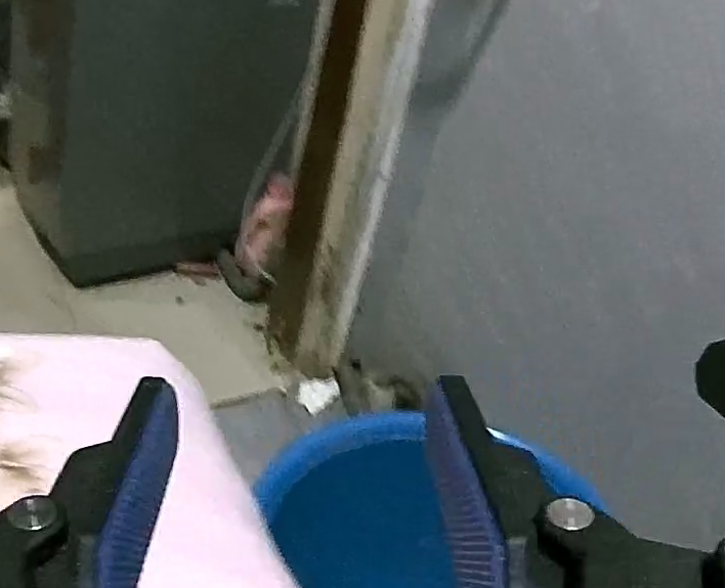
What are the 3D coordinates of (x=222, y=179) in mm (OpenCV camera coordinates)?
(-282, -231, 1233)

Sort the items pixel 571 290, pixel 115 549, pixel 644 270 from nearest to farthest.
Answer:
pixel 115 549
pixel 644 270
pixel 571 290

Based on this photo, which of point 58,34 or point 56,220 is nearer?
point 58,34

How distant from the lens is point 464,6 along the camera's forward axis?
84.3 centimetres

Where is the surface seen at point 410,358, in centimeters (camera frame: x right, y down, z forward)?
(8.6, 11.5, 111.9)

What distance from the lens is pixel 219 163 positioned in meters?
1.207

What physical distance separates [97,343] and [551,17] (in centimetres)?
70.4

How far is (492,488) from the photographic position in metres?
0.091

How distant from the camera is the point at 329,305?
3.514 ft

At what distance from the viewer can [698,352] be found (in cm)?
68.4

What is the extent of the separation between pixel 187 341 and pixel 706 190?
0.908 m

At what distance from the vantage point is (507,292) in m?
0.917

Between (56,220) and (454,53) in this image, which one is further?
(56,220)

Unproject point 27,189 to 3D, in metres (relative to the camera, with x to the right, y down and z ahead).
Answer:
(-0.773, -0.232, 1.291)

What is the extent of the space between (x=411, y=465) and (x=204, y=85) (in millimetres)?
851

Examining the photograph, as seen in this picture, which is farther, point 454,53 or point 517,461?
point 454,53

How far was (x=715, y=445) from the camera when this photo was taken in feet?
2.220

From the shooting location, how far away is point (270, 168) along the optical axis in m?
1.258

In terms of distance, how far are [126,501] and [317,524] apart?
44.4 cm

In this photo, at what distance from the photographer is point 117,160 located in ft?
3.499

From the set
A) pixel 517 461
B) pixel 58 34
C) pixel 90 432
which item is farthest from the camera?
pixel 58 34

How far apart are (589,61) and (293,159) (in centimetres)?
69.7

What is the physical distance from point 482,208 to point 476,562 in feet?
2.850
